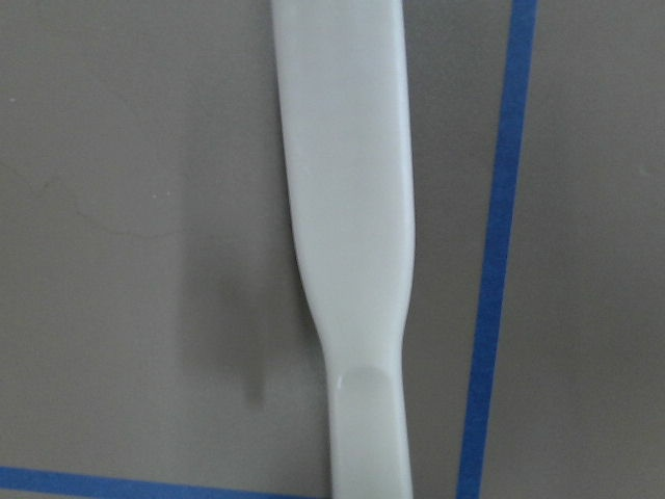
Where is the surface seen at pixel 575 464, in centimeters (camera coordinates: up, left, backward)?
(-9.5, -10.6, -21.0)

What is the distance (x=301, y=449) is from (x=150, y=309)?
9.0cm

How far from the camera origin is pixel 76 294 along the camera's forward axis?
0.20 metres

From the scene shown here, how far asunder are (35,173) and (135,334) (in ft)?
0.26

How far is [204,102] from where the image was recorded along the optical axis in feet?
0.65

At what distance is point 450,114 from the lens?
0.20m

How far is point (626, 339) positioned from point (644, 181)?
67mm

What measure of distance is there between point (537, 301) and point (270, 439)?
12.9cm

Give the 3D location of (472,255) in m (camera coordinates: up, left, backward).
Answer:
(-0.003, -0.058, -0.203)

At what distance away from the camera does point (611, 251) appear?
202 mm

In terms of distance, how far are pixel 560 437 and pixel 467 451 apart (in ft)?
0.14

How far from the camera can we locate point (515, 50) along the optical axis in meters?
0.19

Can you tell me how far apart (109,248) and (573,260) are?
0.643ft

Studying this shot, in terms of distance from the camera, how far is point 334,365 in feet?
0.60

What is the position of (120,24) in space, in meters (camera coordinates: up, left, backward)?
(0.091, 0.087, -0.195)

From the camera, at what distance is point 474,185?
0.657ft

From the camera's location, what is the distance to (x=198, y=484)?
212mm

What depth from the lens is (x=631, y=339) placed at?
0.674ft
